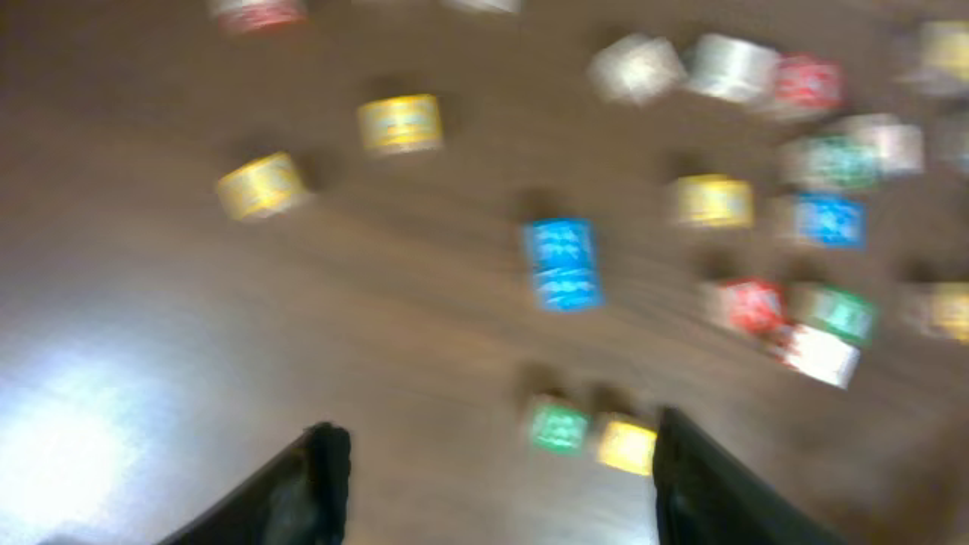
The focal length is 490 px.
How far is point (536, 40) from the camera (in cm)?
37.5
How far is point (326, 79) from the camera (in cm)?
37.4
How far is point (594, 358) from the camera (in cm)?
37.3
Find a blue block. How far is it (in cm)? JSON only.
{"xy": [828, 214], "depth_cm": 34.5}
